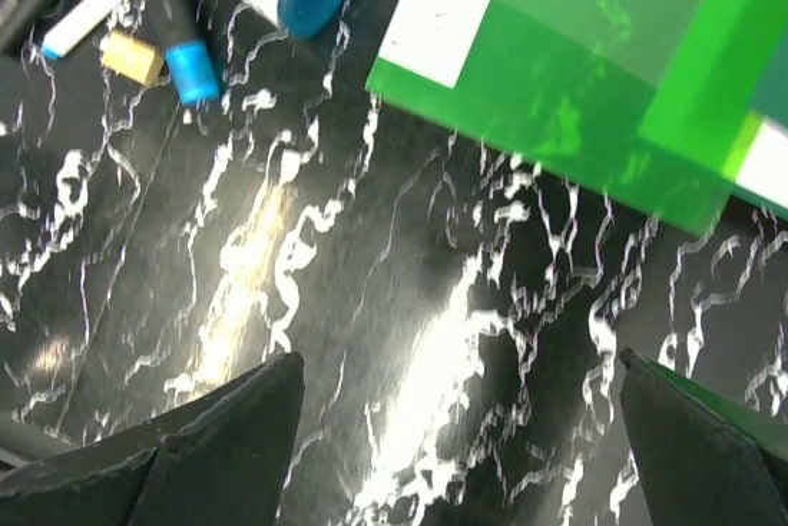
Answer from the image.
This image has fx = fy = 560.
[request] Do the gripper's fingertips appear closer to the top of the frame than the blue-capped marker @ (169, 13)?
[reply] No.
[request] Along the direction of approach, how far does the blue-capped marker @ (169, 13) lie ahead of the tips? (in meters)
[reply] 0.293 metres.
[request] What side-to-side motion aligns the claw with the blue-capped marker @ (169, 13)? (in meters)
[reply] Left 0.190 metres.
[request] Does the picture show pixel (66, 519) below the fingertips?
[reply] Yes.
